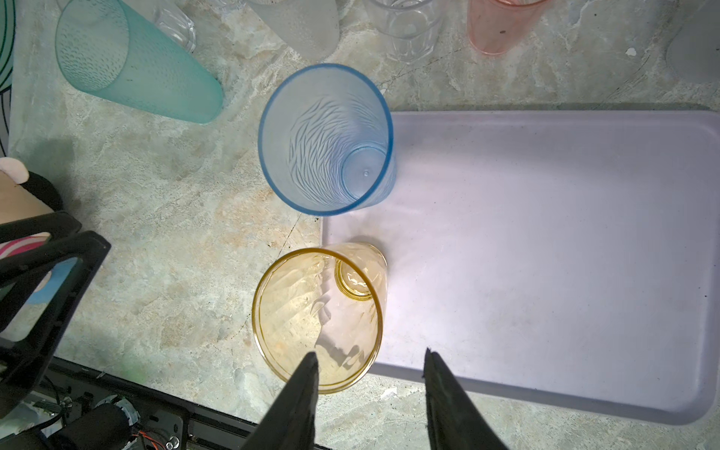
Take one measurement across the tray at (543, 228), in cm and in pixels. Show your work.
Real size ≈ 27.6 cm
Edge pixels: (521, 111), (521, 399)
Size in the image = 399 - 111 = 288 px
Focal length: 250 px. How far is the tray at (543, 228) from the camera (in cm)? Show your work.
Distance = focal length * real size / size in the image = 250 * 27.6 / 288 = 24.0 cm
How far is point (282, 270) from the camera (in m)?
0.16
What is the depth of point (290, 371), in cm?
15.8
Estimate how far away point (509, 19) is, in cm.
19.9
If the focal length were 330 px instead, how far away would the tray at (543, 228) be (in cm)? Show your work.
Distance = focal length * real size / size in the image = 330 * 27.6 / 288 = 31.6 cm
